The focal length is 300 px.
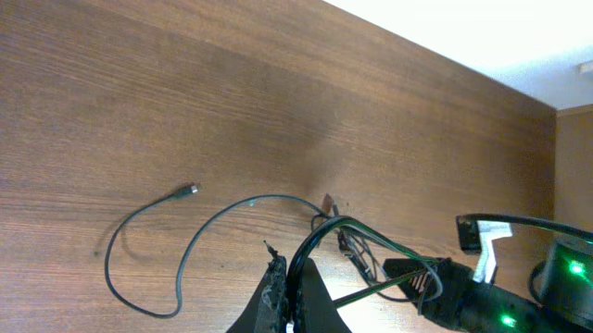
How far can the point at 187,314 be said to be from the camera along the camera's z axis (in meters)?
0.410

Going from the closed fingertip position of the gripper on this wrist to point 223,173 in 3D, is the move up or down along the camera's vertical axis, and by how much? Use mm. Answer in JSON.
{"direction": "up", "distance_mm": 24}

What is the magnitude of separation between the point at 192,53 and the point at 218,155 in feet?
0.499

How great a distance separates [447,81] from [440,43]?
86mm

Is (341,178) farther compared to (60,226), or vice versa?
(341,178)

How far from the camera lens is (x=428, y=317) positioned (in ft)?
1.033

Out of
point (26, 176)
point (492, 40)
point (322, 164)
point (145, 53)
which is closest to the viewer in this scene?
point (26, 176)

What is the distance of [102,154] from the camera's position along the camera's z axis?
0.378 meters

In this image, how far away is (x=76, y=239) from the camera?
362 mm

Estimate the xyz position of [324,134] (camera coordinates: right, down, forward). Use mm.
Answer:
(47, -56, 516)

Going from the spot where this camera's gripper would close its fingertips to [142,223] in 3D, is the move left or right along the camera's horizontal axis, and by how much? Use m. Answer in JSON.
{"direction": "left", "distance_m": 0.202}

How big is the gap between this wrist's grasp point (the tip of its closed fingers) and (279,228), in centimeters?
38.4

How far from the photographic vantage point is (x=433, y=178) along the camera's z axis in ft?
2.039

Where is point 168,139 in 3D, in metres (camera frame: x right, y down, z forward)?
(-0.176, -0.038, 0.411)

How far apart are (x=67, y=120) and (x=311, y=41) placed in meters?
0.377

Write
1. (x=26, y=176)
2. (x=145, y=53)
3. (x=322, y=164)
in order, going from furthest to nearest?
(x=322, y=164) > (x=145, y=53) > (x=26, y=176)

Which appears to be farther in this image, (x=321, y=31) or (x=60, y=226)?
(x=321, y=31)

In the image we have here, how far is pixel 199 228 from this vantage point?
16.64 inches

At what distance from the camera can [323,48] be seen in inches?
20.65

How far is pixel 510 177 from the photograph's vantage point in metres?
0.735

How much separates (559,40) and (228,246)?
27.39 inches

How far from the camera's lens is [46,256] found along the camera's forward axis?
349 millimetres

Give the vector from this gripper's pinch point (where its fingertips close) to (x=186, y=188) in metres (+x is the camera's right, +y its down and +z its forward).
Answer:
(-0.152, -0.004, 0.322)

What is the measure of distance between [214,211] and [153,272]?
0.111 meters

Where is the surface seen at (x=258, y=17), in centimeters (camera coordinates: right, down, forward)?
(-6.2, -23.9, 47.6)

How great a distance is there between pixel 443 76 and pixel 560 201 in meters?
0.492
